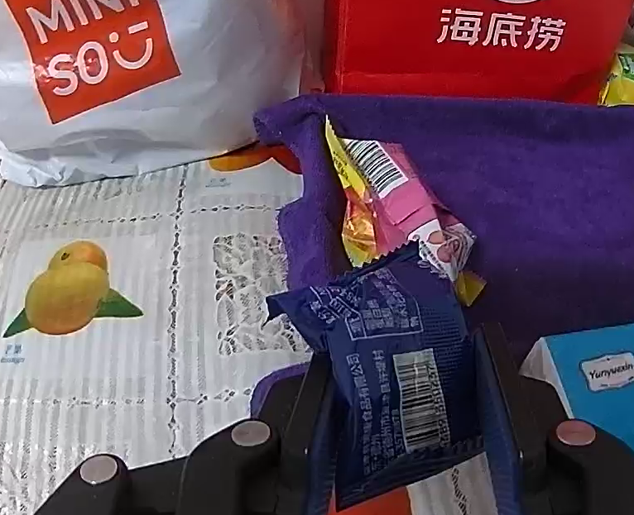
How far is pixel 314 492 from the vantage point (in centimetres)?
7.3

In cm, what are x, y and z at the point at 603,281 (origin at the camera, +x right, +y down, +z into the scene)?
(17.4, 1.8, 27.7)

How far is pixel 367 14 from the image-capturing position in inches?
11.77

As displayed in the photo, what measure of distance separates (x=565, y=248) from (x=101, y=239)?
291 mm

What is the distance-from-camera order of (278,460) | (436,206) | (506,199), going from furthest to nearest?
(506,199)
(436,206)
(278,460)

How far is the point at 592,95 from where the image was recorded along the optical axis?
36.1cm

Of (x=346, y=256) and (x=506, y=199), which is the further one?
(x=506, y=199)

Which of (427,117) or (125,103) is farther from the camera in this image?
(427,117)

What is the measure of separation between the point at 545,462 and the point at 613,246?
0.282 meters

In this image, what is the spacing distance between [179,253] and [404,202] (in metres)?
0.140

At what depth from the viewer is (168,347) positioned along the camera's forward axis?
0.828 ft

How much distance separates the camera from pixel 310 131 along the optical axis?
314 millimetres

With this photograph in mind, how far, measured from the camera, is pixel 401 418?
0.316ft

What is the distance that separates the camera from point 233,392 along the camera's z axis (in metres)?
0.238

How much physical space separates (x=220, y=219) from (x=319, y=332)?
8.57 inches

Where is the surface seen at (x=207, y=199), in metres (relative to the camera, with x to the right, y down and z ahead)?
(-0.071, -0.036, 0.320)

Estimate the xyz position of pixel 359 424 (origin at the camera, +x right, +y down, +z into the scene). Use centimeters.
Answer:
(0.7, 3.2, 9.5)

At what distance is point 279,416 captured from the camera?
87mm

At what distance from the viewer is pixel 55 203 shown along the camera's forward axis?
0.316m

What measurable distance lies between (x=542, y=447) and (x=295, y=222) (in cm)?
21.1

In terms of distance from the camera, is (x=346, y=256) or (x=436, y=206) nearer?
(x=436, y=206)

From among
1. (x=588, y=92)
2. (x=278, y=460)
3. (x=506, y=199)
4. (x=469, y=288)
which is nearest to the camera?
(x=278, y=460)

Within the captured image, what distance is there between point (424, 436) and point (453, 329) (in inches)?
0.94
